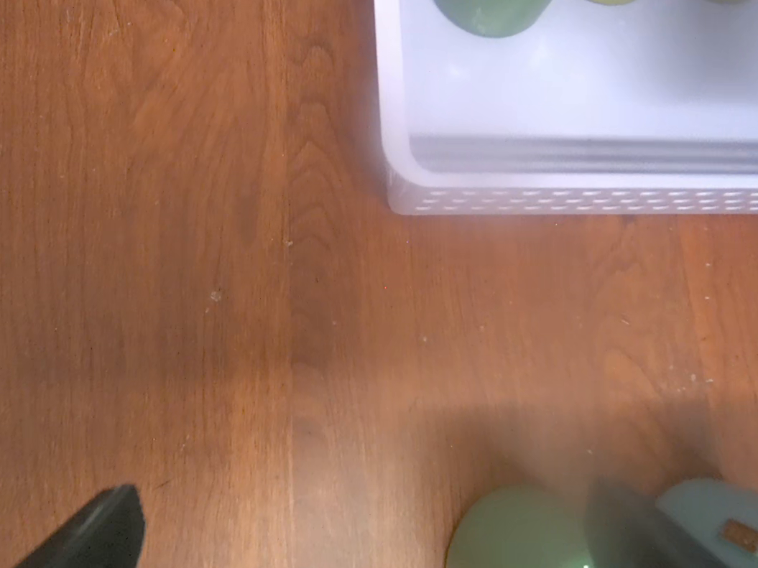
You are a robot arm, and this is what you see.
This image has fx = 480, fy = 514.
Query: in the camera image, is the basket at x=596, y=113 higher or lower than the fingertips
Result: higher
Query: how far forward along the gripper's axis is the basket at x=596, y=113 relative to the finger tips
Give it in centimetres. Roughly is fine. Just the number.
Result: 23
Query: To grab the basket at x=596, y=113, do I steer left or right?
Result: right
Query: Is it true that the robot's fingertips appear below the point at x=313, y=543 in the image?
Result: no
